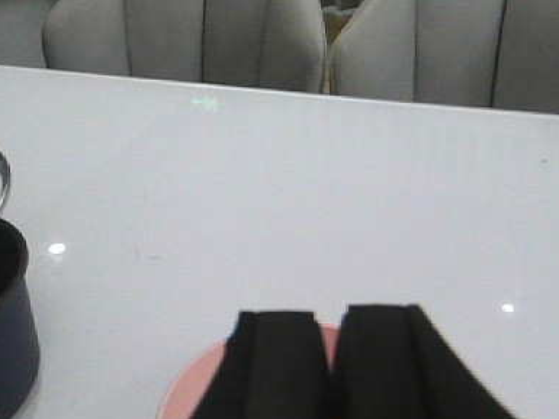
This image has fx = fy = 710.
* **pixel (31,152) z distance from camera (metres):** 0.785
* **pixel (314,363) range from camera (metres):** 0.097
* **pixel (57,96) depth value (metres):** 0.934
